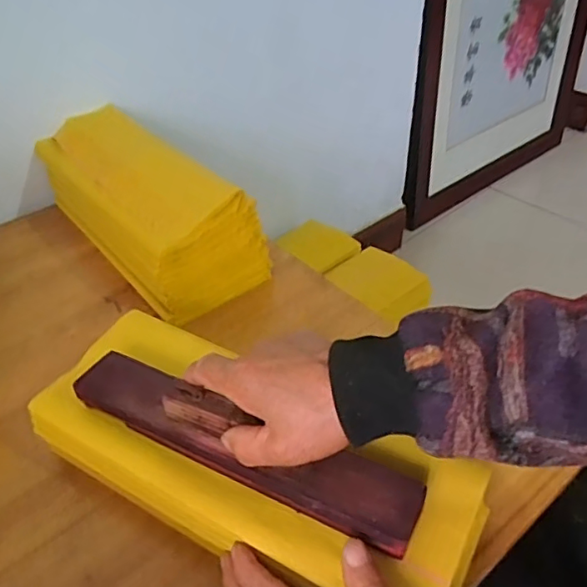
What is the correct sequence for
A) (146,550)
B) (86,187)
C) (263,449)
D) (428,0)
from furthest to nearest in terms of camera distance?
(428,0) > (86,187) > (146,550) > (263,449)

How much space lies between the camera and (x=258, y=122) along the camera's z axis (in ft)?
4.277

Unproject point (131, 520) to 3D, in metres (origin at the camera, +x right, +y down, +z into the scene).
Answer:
(-0.120, 0.168, 0.416)

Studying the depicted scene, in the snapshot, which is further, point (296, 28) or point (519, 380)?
point (296, 28)

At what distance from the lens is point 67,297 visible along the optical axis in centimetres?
61.7

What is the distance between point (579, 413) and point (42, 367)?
0.453 m

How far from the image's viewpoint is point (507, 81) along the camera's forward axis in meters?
1.493

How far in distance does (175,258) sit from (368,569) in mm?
335

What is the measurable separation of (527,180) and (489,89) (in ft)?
1.013

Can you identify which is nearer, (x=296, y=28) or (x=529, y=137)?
(x=296, y=28)

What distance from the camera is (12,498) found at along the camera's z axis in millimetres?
434

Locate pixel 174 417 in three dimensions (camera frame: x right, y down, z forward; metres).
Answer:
(-0.081, 0.084, 0.384)

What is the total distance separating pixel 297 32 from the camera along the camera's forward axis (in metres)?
1.181

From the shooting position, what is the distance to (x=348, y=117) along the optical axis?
1281mm

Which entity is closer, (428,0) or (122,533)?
(122,533)

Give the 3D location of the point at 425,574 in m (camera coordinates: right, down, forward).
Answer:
(0.076, 0.162, 0.327)

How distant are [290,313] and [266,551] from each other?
27.8cm

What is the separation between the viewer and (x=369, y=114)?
126.9 cm

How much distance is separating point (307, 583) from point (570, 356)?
0.196 metres

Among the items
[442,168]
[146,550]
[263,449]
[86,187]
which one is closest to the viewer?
[263,449]

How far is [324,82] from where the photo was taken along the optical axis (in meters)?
1.232

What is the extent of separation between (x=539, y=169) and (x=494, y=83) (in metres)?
0.341

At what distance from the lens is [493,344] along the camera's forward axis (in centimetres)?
29.7
